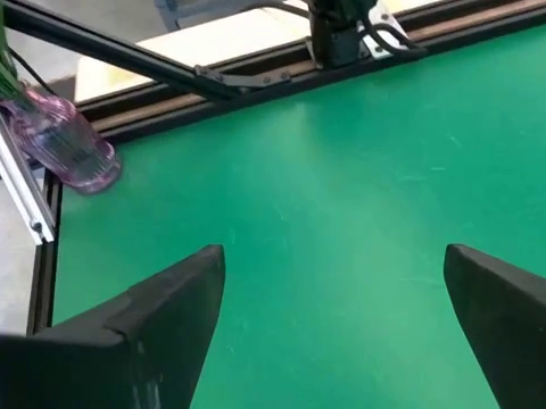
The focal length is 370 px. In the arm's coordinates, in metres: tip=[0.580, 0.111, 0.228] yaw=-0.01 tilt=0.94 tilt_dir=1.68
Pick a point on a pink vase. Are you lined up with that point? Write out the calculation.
Pink vase: pixel (55, 135)
Spot straight below the gripper: (357, 373)
Gap right in the picture ≈ -0.271 m
Gap up in the picture ≈ 0.202 m
Picture right, in the arm's axes = (cos(yaw), sin(yaw)) = (cos(-0.01), sin(-0.01)) = (1.000, -0.010)
Picture up, in the arm's axes = (-sin(yaw), cos(yaw)) = (0.010, 1.000)
Move = gap right * picture right + gap up * picture up = -0.271 * (1.000, -0.010) + 0.202 * (0.010, 1.000) = (-0.269, 0.205) m
Target = tip + move = (0.580, 0.111) + (-0.269, 0.205) = (0.311, 0.316) m
Distance to move = sqrt((-0.269)^2 + 0.205^2) = 0.338 m
Lined up (within 0.02 m)? 0.338 >= 0.02, so no
